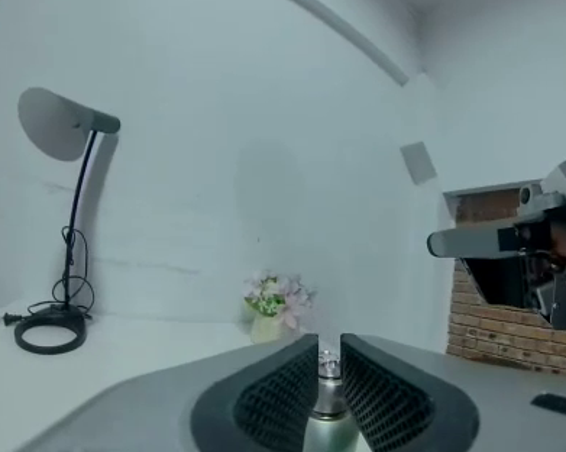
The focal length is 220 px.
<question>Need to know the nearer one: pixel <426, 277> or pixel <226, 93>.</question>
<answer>Looks like pixel <226, 93>.</answer>
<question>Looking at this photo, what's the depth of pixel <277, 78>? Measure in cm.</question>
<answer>Looks like 74.1 cm.</answer>
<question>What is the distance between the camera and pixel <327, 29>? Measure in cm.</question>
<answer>I'd estimate 86.6 cm.</answer>
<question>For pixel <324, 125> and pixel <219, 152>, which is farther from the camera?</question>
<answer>Looks like pixel <324, 125>.</answer>
